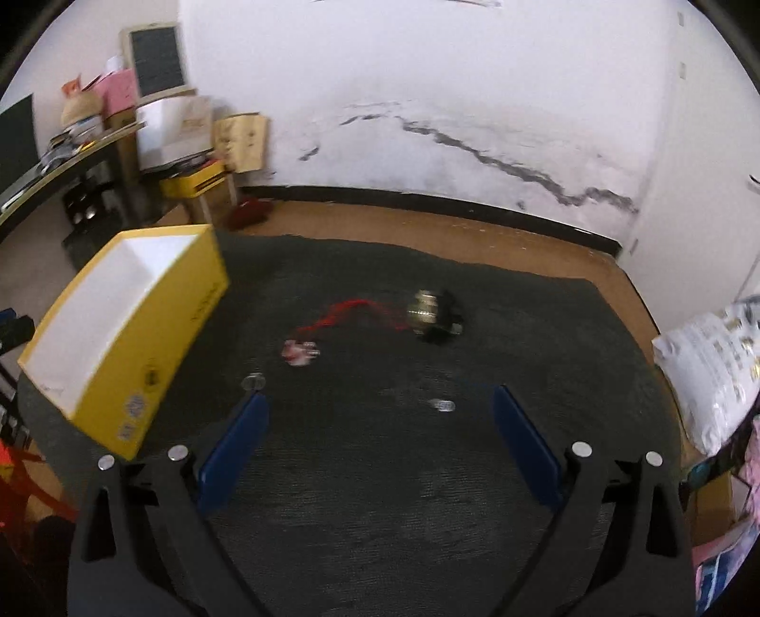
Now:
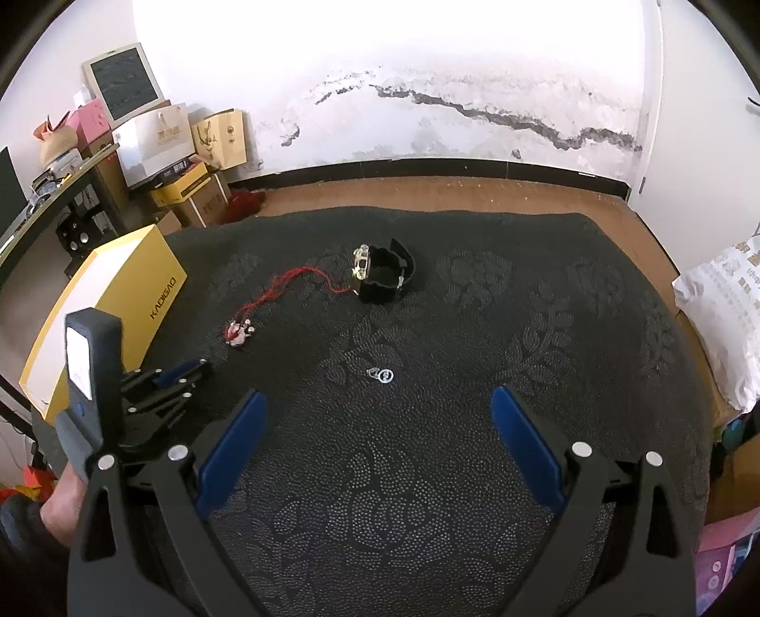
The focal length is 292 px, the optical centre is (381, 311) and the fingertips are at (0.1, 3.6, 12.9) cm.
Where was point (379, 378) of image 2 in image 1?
[442, 407]
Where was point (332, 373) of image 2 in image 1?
[398, 400]
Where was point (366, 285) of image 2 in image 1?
[435, 328]
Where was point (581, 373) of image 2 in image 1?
[584, 411]
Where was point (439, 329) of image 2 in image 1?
[485, 371]
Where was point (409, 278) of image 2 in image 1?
[463, 326]
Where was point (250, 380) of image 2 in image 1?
[315, 399]
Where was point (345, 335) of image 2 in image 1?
[406, 368]
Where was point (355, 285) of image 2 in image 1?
[415, 325]
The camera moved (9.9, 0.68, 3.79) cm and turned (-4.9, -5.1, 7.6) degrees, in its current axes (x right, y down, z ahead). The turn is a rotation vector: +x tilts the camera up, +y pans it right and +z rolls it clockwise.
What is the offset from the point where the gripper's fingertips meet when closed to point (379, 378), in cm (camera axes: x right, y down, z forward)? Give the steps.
Same point in image 1: (442, 407)
Lens distortion: small
With the camera's turn undone = (442, 407) rotated by (4.9, 5.1, -7.6) degrees = (479, 372)
Disparity in x = 479 - 379 = 100 px
Pixels from centre = 479 - 381 = 98 px
Depth = (focal length × move right - pixels from centre × move ahead) / disparity = (292 × 9.9 - 98 × 3.79) / 100 = (2890.8 - 371.42) / 100 = 2519.38 / 100 = 25.2 cm
Right of the camera = (x - centre x) × depth / focal length = (379 - 381) × 25.2 / 292 = -0.2 cm
Down from the camera = (y - centre y) × depth / focal length = (378 - 311) × 25.2 / 292 = 5.8 cm
From the fingertips = (right, down, depth) - fingertips = (-0.2, 5.8, 25.2) - (0.1, 3.6, 12.9) = (-0.3, 2.2, 12.3) cm
If I closed now, would that point be between the fingertips? no
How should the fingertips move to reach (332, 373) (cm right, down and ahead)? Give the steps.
Same point in image 1: (398, 400)
Lens distortion: small
With the camera's turn undone = (398, 400) rotated by (4.9, 5.1, -7.6) degrees = (433, 370)
Disparity in x = 433 - 332 = 101 px
Pixels from centre = 433 - 381 = 52 px
Depth = (focal length × move right - pixels from centre × move ahead) / disparity = (292 × 9.9 - 52 × 3.79) / 101 = (2890.8 - 197.08) / 101 = 2693.72 / 101 = 26.7 cm
Right of the camera ≈ -4.6 cm
Down from the camera ≈ 5.8 cm
From the fingertips = (right, down, depth) - fingertips = (-4.6, 5.8, 26.7) - (0.1, 3.6, 12.9) = (-4.7, 2.2, 13.8) cm
If I closed now, would that point be between the fingertips? no
